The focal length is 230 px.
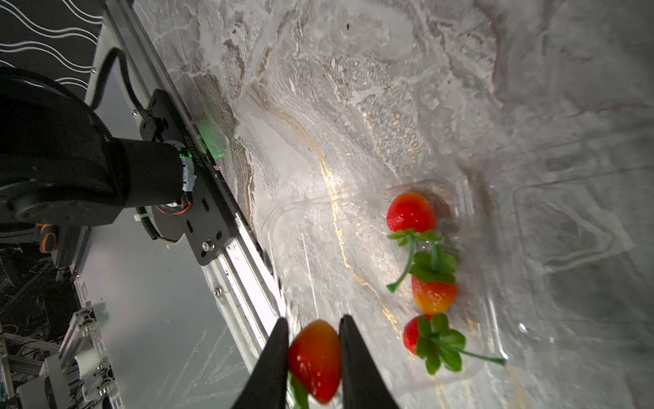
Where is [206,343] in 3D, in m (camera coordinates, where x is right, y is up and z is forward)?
(-0.133, -0.157, 0.272)

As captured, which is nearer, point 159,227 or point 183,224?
point 183,224

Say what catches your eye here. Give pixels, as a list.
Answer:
- clear clamshell container (371, 283)

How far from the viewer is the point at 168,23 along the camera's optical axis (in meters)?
0.271

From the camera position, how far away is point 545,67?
111 mm

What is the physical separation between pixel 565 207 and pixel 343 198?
0.388 feet

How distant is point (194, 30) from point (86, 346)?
635 millimetres

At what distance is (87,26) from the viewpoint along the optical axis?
13.86 inches

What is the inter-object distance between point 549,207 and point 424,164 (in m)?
0.062

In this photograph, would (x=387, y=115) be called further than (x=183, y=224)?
No

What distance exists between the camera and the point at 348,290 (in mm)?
176

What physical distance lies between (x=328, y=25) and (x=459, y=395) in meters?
0.246

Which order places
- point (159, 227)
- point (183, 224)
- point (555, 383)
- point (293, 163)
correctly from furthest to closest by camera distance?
point (159, 227)
point (183, 224)
point (293, 163)
point (555, 383)

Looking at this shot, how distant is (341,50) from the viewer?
0.536ft

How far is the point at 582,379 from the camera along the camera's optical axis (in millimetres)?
113

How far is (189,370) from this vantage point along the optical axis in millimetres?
295

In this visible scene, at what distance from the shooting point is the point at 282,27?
18.8 cm

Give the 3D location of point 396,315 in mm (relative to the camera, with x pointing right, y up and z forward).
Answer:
(54, -73, 158)
